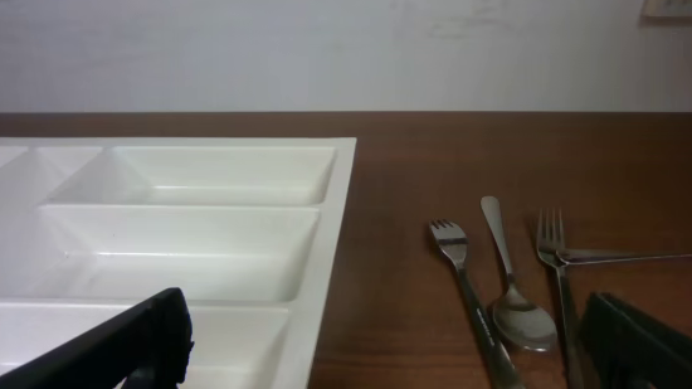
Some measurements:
Q1. What horizontal direction in the frame should the steel spoon at column 524, row 321 be shifted so that it lines up with the gripper?
A1. Left.

Q2. In this shot, which object is closer to the gripper's fingertips, the long metal handle at column 487, row 338 or the metal fork at column 549, row 224?
A2. The long metal handle.

Q3. From the steel spoon at column 524, row 321, which vertical direction in the image leads to the metal fork at column 549, row 224? Say up or down.
A3. Up.

